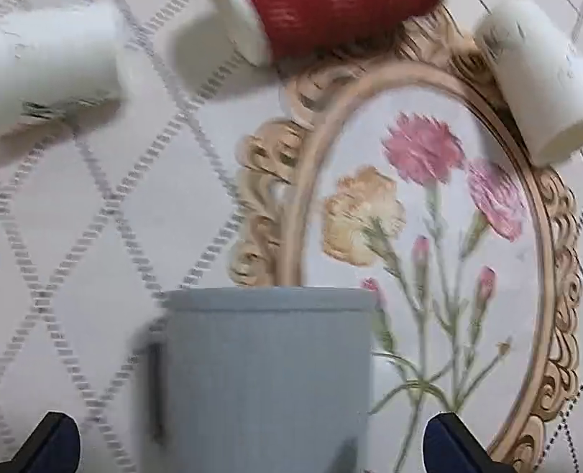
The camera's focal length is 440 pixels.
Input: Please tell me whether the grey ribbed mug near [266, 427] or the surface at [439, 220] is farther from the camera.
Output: The surface at [439, 220].
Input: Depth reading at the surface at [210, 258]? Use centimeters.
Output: 21.5 centimetres.
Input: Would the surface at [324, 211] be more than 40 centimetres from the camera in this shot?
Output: No.
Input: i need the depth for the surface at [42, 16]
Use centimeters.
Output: 17.0 centimetres.
